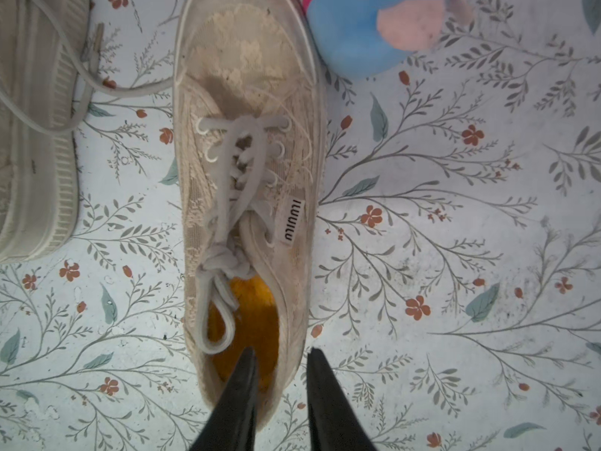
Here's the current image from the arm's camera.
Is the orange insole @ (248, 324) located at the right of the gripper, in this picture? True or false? False
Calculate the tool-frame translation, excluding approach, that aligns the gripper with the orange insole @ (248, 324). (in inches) Left by 0.8 inches, down by 0.8 inches.
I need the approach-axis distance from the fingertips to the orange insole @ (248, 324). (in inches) Roughly 1.5 inches.
